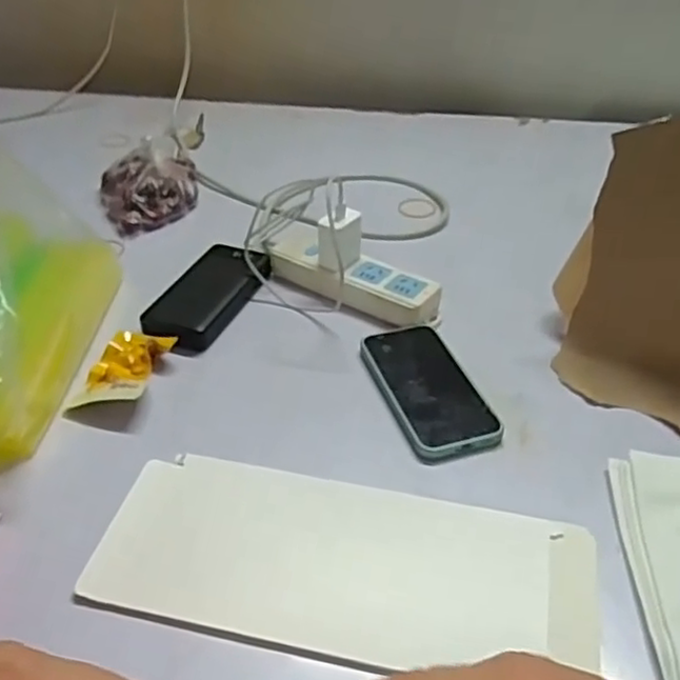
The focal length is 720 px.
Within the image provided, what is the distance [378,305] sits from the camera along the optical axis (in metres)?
0.721

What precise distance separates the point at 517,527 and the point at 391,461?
126 millimetres

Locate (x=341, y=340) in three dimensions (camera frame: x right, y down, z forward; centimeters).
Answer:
(0.2, 0.1, 71.6)

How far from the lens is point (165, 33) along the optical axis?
1275 mm

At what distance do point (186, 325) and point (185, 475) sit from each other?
18.1cm

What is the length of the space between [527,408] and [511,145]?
565mm

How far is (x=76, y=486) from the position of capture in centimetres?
56.4

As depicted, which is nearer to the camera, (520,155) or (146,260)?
(146,260)

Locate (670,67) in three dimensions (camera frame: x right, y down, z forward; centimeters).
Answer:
(61.4, -50.7, 133.5)

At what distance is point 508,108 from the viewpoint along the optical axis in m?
1.440

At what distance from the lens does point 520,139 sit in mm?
1086

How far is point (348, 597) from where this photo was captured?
509mm

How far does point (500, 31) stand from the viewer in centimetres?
139.0

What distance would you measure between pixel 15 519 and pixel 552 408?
17.51 inches

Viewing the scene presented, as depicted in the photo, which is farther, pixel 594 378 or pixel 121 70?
pixel 121 70

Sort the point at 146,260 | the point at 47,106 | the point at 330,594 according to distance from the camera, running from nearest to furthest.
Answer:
the point at 330,594
the point at 146,260
the point at 47,106

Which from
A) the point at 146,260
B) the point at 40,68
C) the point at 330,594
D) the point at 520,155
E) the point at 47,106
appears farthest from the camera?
the point at 40,68

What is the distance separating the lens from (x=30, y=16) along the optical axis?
1497mm

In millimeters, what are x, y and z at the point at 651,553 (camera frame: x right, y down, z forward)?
(218, 149, 502)

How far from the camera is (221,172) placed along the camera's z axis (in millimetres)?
1042

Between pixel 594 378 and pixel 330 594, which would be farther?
pixel 594 378

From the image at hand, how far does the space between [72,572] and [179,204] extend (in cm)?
52.5

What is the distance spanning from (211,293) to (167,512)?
0.267m
